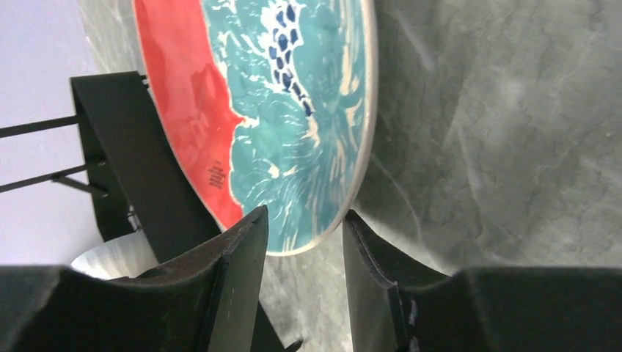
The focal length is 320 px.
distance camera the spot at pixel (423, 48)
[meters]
0.108 metres
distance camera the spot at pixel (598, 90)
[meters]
0.078 metres
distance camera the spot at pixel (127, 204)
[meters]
0.517 metres
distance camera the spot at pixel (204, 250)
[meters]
0.093 metres
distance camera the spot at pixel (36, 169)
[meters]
0.550 metres
